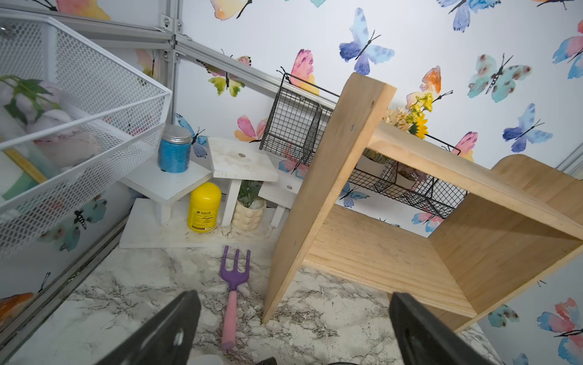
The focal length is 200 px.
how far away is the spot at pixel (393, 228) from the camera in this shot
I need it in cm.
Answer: 53.1 cm
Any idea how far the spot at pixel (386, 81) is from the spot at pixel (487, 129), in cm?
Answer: 34.7 cm
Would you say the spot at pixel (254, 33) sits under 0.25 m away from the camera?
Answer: no
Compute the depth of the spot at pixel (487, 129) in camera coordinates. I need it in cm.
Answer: 60.6 cm
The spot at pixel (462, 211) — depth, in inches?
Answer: 19.4 in
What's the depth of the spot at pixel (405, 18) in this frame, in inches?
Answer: 19.0 in
